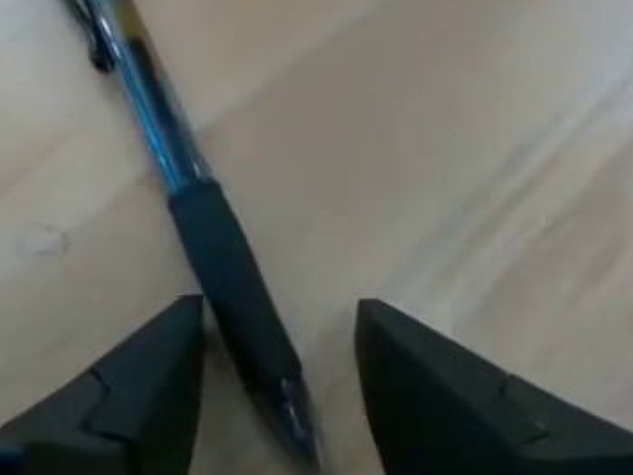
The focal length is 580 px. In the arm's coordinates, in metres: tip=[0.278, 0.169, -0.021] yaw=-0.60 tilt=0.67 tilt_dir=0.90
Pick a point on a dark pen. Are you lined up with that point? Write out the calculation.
Dark pen: at (178, 195)
Spot straight below the gripper: (289, 328)
Error right in the picture ≈ -0.020 m
Error up in the picture ≈ 0.020 m
Picture right, in the arm's axes = (cos(yaw), sin(yaw)) = (cos(-0.60), sin(-0.60)) = (0.825, -0.565)
Picture up, in the arm's axes = (-sin(yaw), cos(yaw)) = (0.565, 0.825)
Move = error right × picture right + error up × picture up = -0.020 × (0.825, -0.565) + 0.020 × (0.565, 0.825) = (-0.005, 0.028) m
Target = tip + move = (0.278, 0.169) + (-0.005, 0.028) = (0.273, 0.197) m
Length of the move = √((-0.005)² + 0.028²) = 0.028 m
Lined up (within 0.02 m)? 0.028 ≥ 0.02, so no
